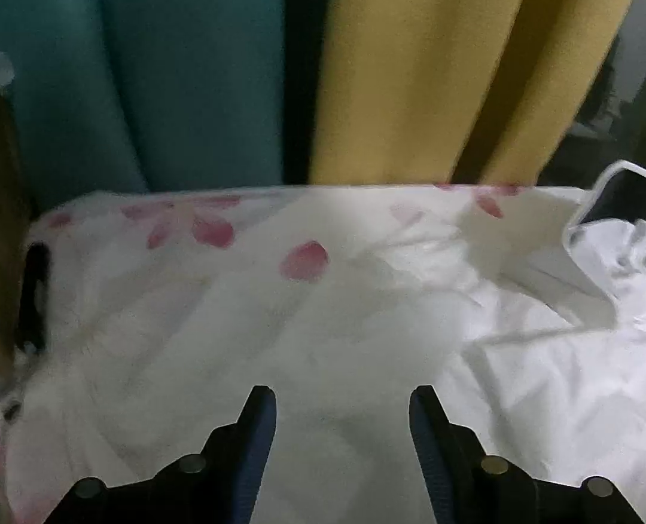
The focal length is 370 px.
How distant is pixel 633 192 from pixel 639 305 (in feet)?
0.334

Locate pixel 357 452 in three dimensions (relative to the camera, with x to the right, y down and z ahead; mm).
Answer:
(15, 84, 148)

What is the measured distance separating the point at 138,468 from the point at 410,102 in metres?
0.283

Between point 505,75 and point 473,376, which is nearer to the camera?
point 473,376

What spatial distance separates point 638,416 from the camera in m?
0.153

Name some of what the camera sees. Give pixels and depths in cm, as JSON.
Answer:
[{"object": "floral cloth", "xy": [204, 230], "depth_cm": 24.7}, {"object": "white shirt", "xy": [557, 386], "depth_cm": 17.2}]

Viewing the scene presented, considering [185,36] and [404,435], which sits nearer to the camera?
[404,435]

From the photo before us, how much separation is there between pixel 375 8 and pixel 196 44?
11.3cm

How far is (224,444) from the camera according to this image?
0.084 meters

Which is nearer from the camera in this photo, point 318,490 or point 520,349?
point 318,490

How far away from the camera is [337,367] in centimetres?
18.1

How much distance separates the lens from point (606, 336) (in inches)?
7.65

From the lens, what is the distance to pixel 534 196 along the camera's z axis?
340mm

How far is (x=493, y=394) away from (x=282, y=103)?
24.0 cm

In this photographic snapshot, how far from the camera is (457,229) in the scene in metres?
0.281

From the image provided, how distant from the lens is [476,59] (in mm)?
223

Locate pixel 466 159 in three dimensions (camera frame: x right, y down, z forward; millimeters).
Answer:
(138, -103, 335)

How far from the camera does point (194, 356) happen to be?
178mm
